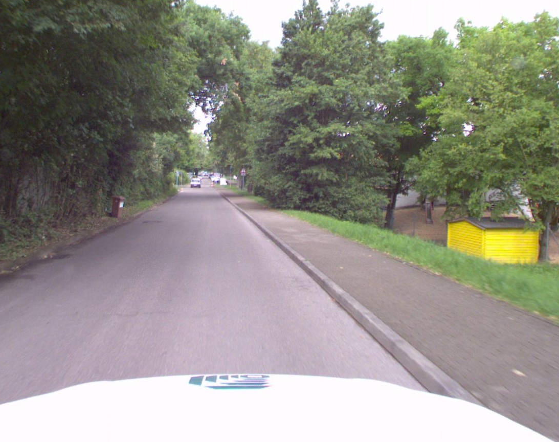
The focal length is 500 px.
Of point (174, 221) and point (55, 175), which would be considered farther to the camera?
point (174, 221)

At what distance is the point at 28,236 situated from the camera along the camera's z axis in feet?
39.1

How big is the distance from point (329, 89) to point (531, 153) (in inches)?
481

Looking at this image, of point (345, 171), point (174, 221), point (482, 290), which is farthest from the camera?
point (345, 171)

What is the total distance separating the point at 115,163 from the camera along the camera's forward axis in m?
21.7

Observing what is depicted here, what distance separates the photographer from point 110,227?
17.1m

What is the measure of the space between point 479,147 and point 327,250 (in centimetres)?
1912

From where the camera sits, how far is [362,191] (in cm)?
2923

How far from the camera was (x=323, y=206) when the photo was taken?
27368 millimetres

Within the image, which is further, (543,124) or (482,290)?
(543,124)

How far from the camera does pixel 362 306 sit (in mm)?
6063

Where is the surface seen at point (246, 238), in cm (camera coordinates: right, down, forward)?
(-104, 49, 1460)

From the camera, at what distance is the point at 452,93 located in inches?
1201

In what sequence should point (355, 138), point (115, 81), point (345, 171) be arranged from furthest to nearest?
point (345, 171) > point (355, 138) > point (115, 81)

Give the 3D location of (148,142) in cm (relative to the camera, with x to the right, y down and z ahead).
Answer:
(-666, -390, 2397)

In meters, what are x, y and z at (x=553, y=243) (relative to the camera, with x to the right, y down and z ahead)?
(16.31, 1.20, 32.43)

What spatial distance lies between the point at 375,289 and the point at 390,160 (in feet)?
93.2

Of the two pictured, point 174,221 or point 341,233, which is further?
point 174,221

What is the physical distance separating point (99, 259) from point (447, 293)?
6878mm

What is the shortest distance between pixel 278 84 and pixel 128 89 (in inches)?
677

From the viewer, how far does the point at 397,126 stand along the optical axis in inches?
1289

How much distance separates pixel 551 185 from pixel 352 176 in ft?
33.0

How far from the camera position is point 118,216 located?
21116 millimetres
